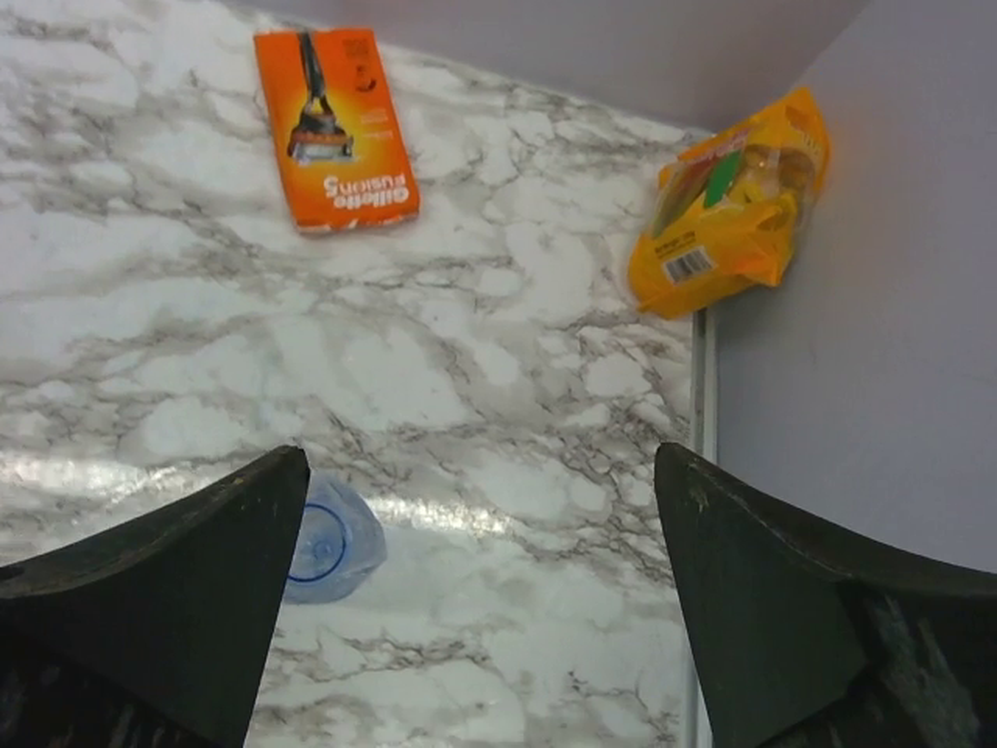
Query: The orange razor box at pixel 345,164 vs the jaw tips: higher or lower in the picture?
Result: The orange razor box at pixel 345,164 is higher in the picture.
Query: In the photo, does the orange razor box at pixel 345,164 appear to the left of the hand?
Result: Yes.
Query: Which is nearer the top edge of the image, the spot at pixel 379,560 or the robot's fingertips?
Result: The robot's fingertips are closer to the top edge than the spot at pixel 379,560.
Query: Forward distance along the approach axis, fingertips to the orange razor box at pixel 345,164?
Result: Around 36.3 centimeters to go.
